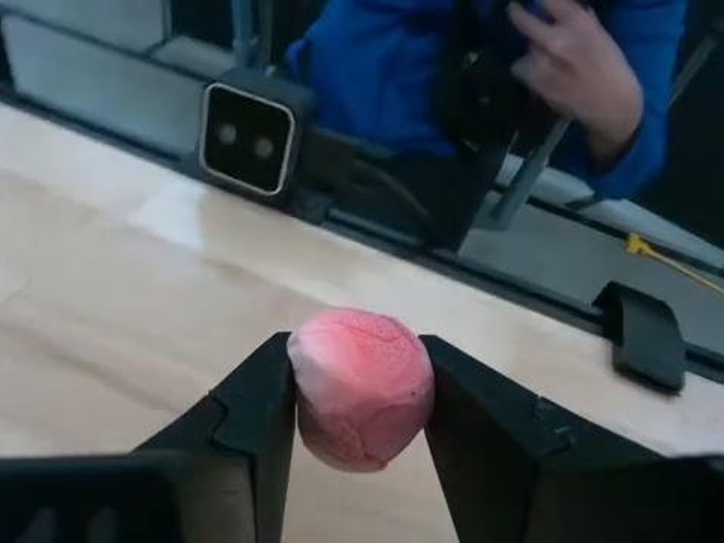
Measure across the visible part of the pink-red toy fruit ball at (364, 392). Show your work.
Real span ≈ 3.1 cm
Edge pixels: (352, 307), (376, 471)
Span in the image = √((376 − 352)² + (471 − 307)²) = 166 px
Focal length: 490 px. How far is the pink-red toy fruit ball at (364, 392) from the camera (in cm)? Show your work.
Distance from the camera = focal length × real span / span in the image = 490 × 3.1 / 166 = 9.2 cm
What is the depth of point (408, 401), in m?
0.087
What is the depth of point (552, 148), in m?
0.788
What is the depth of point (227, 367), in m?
0.166
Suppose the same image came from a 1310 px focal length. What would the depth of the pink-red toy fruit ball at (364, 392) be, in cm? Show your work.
Distance from the camera = focal length × real span / span in the image = 1310 × 3.1 / 166 = 24.5 cm
